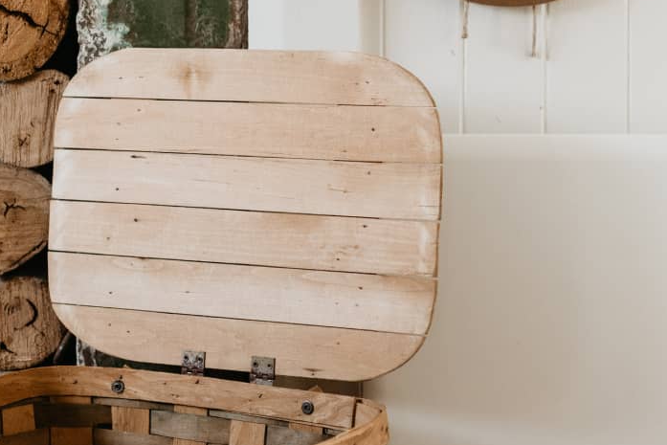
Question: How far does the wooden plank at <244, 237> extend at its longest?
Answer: 37 cm.

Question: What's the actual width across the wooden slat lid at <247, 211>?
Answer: 37 cm.

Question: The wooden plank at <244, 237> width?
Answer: 5 cm.

